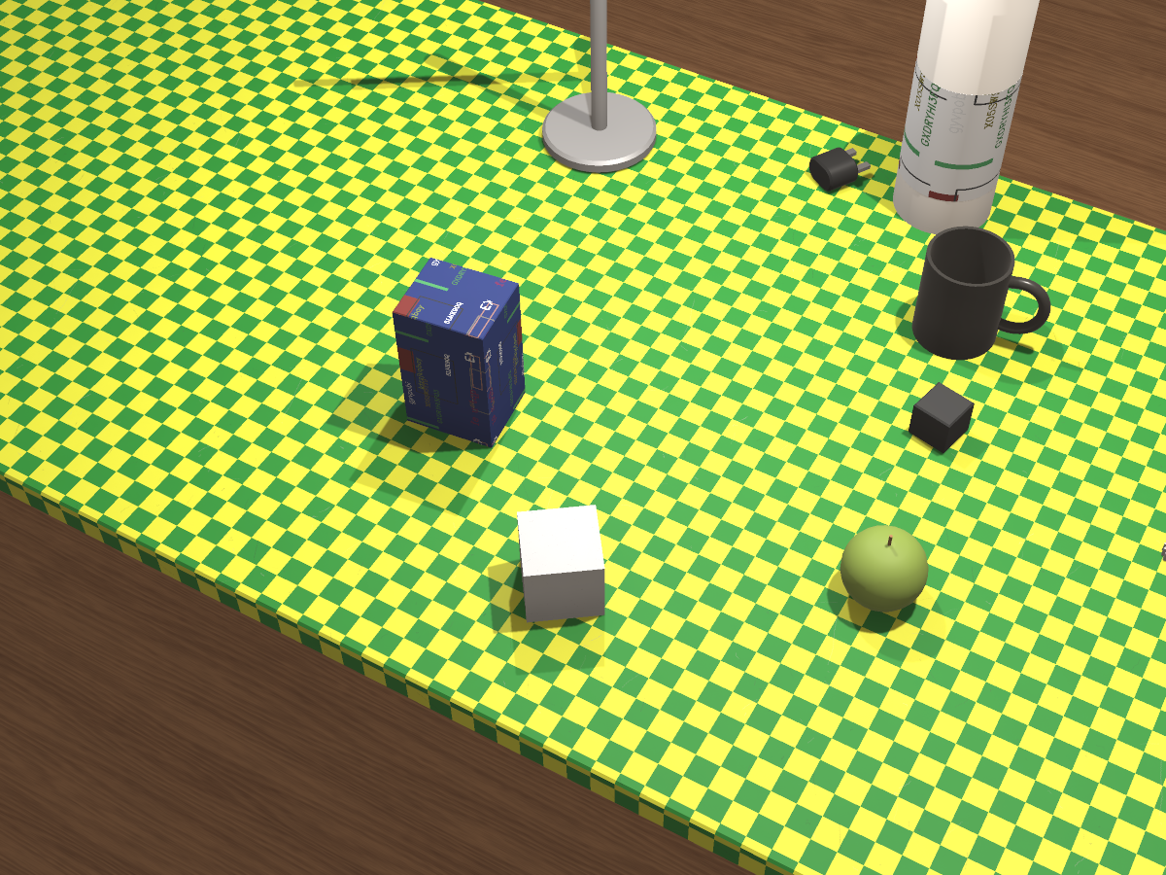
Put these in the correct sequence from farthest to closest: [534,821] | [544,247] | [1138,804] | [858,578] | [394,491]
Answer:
[534,821]
[544,247]
[394,491]
[858,578]
[1138,804]

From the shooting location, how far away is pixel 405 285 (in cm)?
144.1

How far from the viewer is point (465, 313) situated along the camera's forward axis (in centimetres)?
124.1

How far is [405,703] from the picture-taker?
6.554 feet

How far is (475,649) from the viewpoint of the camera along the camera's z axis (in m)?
1.20

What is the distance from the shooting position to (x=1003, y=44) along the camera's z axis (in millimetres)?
1318

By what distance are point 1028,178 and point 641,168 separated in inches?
49.36

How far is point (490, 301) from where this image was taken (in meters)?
1.25

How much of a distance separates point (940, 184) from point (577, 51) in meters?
0.42

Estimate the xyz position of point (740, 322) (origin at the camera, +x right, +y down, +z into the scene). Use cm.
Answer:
(13.4, -9.8, 140.7)

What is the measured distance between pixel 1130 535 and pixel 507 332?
0.50 meters

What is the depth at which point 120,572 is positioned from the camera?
2129 mm

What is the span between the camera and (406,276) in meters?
1.45

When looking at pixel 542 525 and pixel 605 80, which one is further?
pixel 605 80

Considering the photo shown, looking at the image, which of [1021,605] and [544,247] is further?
[544,247]

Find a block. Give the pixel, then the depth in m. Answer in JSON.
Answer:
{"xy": [941, 417], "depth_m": 1.289}

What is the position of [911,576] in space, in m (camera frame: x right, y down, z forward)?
(0.234, 0.098, 1.176)

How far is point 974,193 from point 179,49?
2.621ft

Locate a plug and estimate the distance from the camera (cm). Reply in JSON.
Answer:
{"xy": [836, 168], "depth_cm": 149.6}
